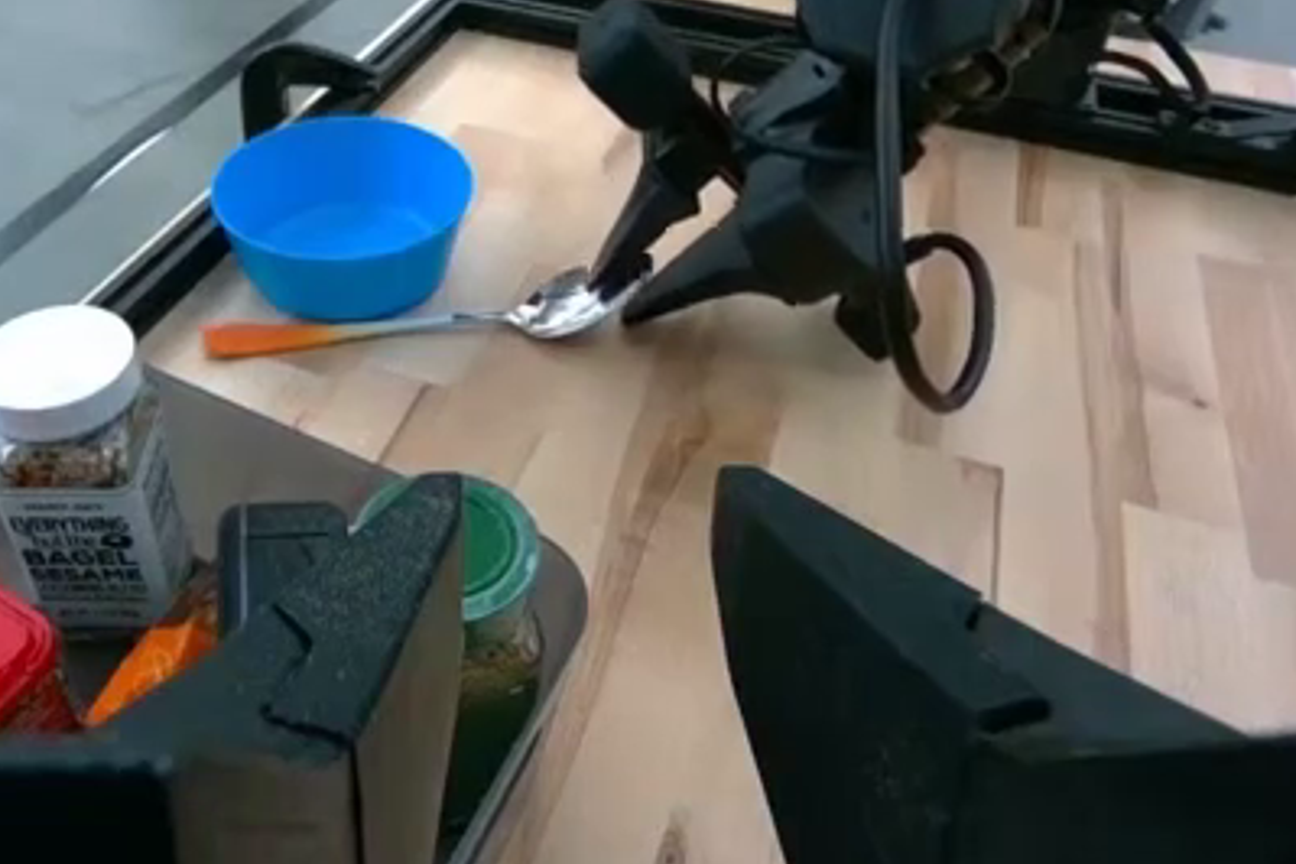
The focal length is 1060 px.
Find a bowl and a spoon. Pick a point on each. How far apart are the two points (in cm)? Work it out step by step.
Bowl: pixel (345, 209), depth ~ 52.9 cm
Spoon: pixel (566, 313), depth ~ 47.4 cm
Offset across the image ~ 11.9 cm
Depth offset = 52.9 - 47.4 = 5.5 cm
Total distance = sqrt(offset across the image**2 + depth offset**2) = sqrt(11.9**2 + 5.5**2) = 13.1 cm
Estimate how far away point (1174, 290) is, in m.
0.512
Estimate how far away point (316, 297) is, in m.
0.460
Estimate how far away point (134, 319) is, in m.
0.458
